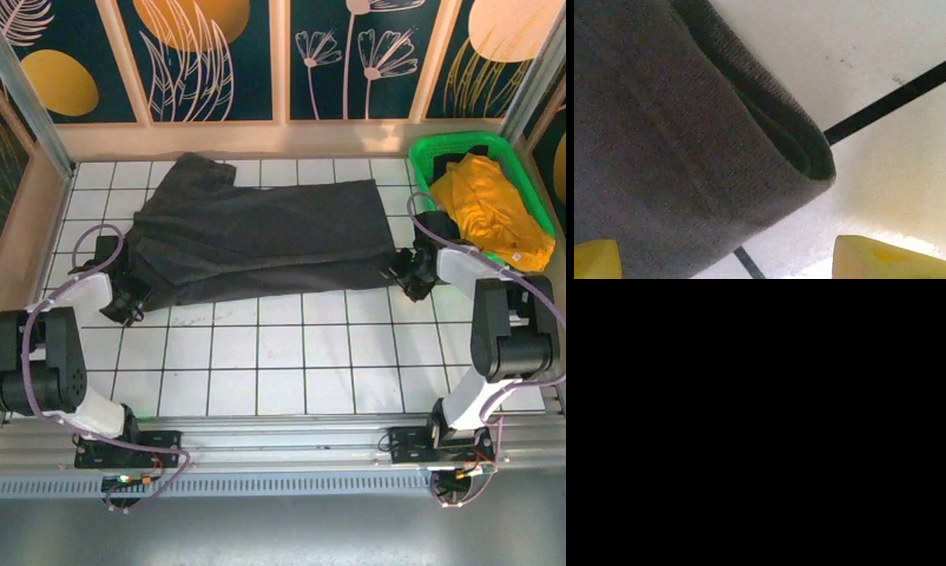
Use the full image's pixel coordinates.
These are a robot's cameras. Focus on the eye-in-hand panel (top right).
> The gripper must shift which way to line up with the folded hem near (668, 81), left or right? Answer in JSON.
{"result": "left"}
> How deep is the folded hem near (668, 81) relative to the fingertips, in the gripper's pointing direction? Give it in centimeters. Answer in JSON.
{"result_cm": 3.0}
